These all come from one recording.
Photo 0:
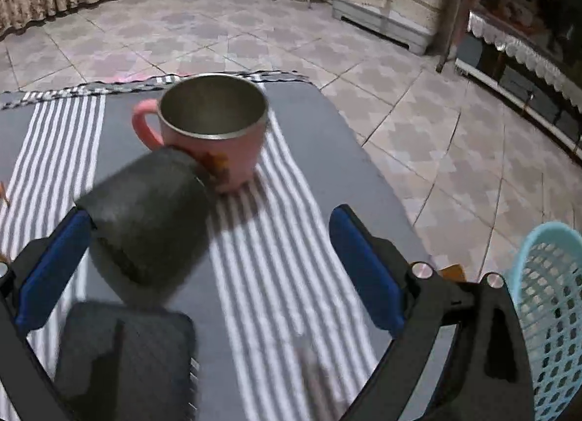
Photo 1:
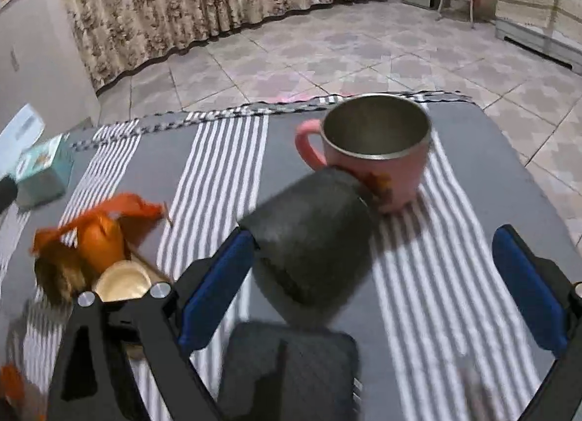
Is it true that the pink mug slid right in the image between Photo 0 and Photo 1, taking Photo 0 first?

yes

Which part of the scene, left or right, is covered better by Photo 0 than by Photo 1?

right

